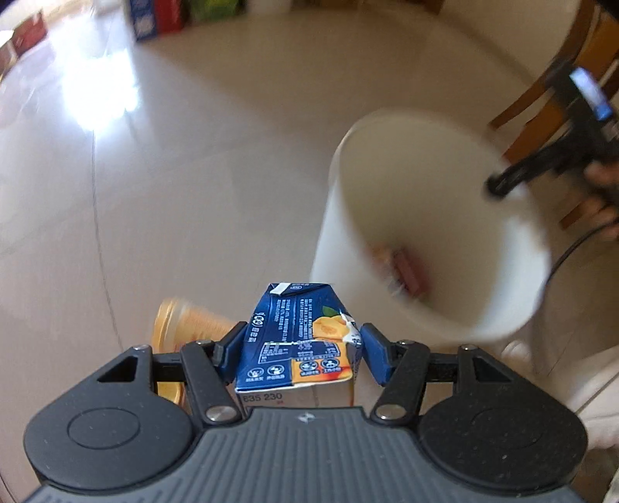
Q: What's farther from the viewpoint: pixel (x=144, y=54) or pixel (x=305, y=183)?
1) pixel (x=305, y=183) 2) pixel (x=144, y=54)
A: 2) pixel (x=144, y=54)
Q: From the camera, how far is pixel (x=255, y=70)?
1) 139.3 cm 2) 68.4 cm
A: 2) 68.4 cm
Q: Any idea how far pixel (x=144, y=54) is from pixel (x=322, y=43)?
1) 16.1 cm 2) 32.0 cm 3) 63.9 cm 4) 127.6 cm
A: 3) 63.9 cm
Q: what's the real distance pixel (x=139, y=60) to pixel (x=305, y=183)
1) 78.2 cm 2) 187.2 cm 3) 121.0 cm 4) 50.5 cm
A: 1) 78.2 cm
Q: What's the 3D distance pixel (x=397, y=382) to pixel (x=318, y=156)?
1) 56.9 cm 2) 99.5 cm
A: 1) 56.9 cm
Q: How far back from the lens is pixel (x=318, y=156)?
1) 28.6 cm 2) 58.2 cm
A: 2) 58.2 cm
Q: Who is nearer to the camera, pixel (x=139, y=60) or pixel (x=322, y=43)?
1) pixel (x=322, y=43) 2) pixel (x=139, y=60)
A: 2) pixel (x=139, y=60)
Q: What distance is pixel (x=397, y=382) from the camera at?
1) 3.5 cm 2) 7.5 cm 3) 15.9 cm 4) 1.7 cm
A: 2) 7.5 cm
